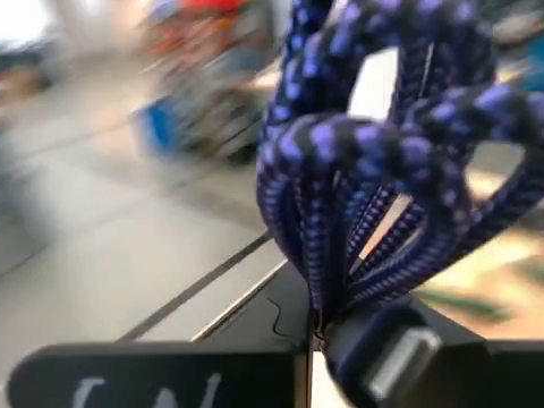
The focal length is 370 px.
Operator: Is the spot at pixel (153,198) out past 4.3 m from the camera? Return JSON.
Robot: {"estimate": false}
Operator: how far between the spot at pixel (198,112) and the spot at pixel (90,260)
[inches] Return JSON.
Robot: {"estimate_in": 60.7}
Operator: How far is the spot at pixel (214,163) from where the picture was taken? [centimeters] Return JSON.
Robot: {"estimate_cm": 337.1}
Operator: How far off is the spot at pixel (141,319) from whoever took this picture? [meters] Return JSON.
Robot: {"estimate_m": 1.755}
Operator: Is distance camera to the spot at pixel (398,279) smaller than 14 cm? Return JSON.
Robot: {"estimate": true}
